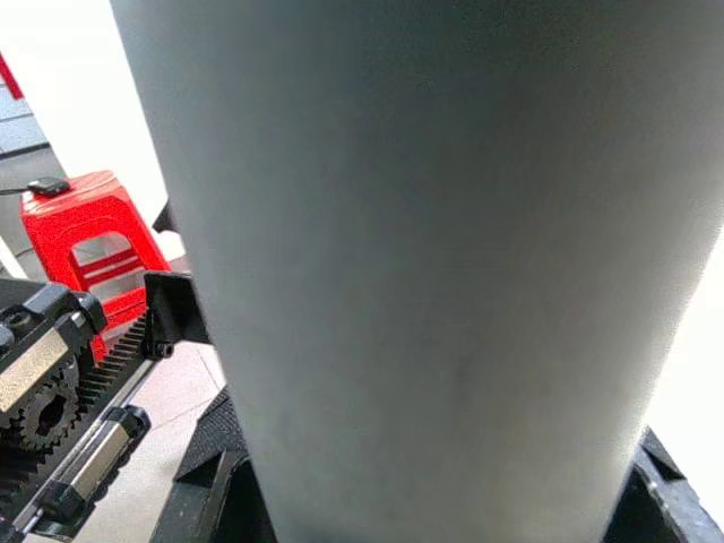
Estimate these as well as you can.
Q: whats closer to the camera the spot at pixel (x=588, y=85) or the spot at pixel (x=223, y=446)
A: That's the spot at pixel (x=588, y=85).
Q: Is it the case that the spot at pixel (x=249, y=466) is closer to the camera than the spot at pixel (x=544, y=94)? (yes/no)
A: no
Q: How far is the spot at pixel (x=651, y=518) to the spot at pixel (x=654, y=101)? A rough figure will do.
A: About 2 inches, straight-line.
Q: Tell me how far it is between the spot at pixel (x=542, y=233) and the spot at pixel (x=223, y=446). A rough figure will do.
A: 2 inches
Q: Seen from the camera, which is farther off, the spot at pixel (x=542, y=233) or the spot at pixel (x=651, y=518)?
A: I'd go with the spot at pixel (x=651, y=518).
